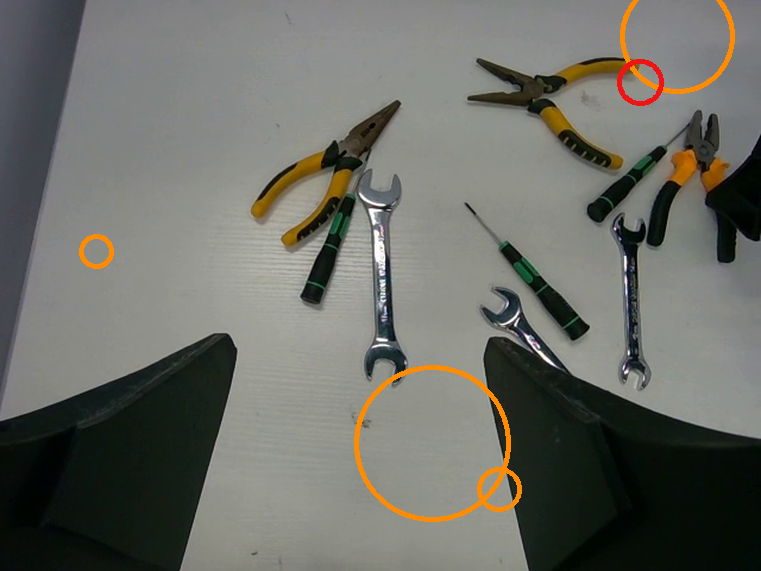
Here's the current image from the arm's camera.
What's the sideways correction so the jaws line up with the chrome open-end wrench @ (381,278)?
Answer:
0.9 centimeters right
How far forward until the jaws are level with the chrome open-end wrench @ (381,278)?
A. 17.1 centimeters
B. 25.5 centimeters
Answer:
A.
